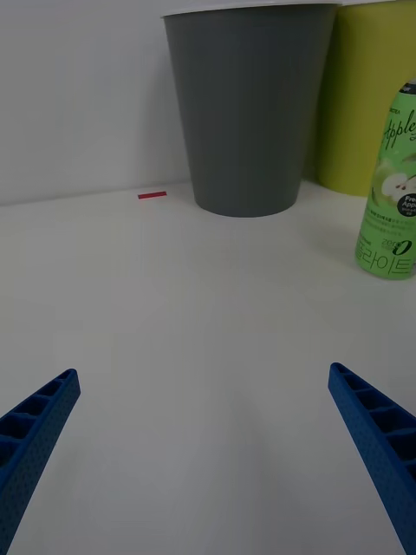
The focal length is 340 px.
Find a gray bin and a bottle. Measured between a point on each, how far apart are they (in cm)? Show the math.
Gray bin: at (249, 104), depth ≈ 37.6 cm
Bottle: at (392, 204), depth ≈ 29.4 cm
Offset in the image plane ≈ 17.2 cm
Depth offset = 37.6 - 29.4 = 8.2 cm
Straight-line distance = sqrt(offset in the image plane^2 + depth offset^2) = sqrt(17.2^2 + 8.2^2) = 19.1 cm
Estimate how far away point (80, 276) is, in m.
0.369
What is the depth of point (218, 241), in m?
0.416
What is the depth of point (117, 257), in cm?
39.9
